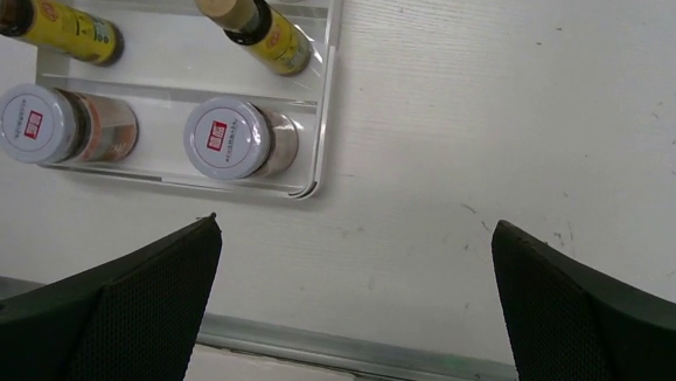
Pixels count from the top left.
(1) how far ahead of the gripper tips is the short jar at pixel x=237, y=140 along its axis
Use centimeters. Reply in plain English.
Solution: Approximately 15 cm.
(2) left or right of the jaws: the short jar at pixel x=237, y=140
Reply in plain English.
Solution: left
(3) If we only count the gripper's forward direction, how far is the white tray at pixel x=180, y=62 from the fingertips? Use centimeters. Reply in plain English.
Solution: I'd say 27 cm.
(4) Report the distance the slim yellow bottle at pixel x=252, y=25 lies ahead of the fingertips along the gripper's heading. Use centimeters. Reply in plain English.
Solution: Close to 19 cm.
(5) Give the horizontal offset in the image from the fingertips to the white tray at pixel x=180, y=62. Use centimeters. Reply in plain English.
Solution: Something like 18 cm to the left.
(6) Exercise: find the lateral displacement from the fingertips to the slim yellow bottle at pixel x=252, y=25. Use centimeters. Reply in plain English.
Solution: About 8 cm to the left.
